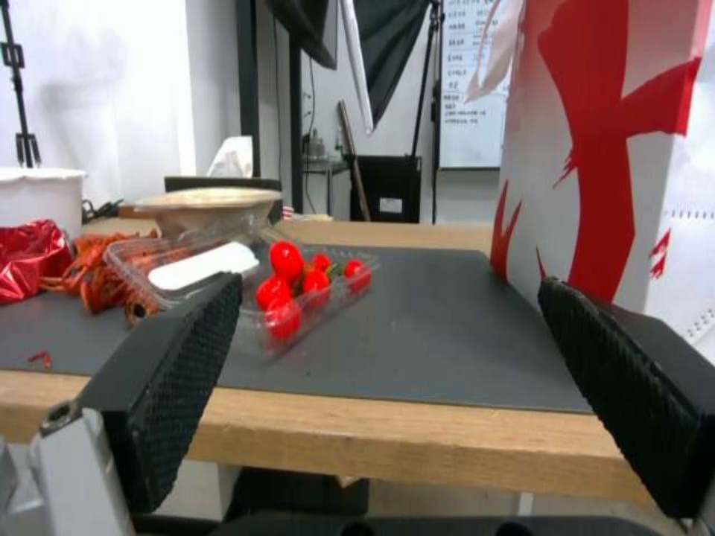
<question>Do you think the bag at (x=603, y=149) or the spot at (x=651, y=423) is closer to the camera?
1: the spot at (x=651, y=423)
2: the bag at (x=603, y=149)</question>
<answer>1</answer>
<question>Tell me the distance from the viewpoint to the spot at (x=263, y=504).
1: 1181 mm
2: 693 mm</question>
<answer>1</answer>
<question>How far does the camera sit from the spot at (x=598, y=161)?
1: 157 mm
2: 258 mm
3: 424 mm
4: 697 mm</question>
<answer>2</answer>
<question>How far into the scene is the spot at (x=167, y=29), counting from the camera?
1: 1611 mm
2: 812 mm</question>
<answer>2</answer>
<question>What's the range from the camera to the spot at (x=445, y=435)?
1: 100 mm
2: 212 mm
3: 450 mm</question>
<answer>2</answer>
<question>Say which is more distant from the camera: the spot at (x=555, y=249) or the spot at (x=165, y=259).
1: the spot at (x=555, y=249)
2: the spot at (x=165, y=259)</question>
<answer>2</answer>
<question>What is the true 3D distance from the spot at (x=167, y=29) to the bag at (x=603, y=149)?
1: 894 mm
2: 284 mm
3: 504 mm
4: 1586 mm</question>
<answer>1</answer>
